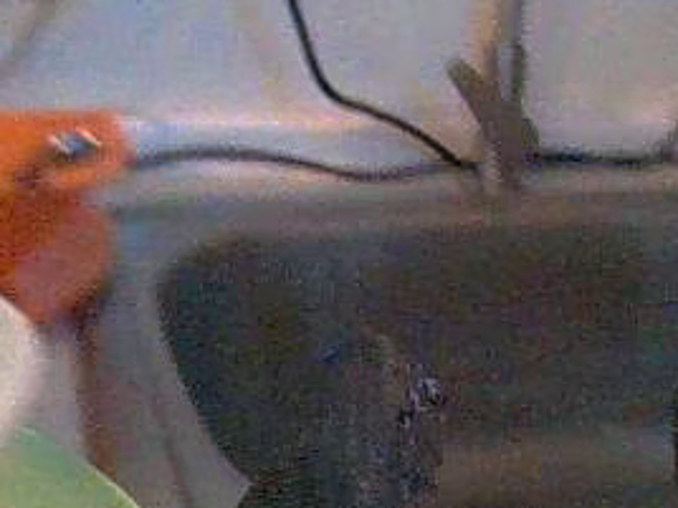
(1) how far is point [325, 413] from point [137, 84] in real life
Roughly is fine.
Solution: 55 cm
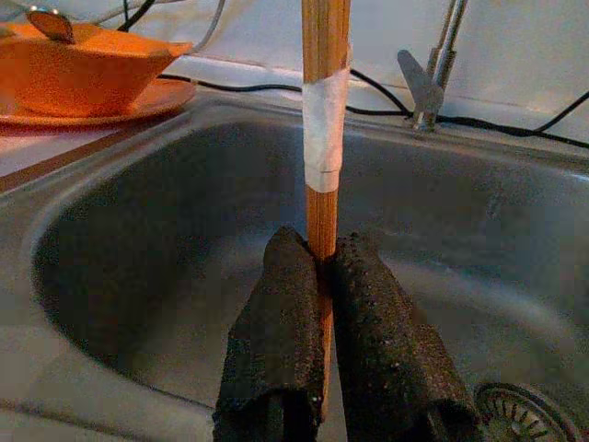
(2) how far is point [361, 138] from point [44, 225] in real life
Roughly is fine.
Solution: 31 cm
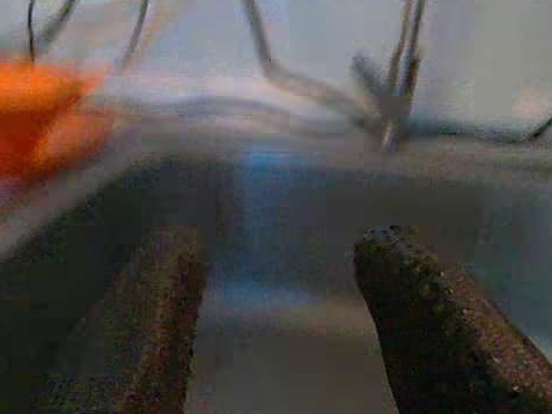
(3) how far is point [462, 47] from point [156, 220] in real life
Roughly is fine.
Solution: 34 cm
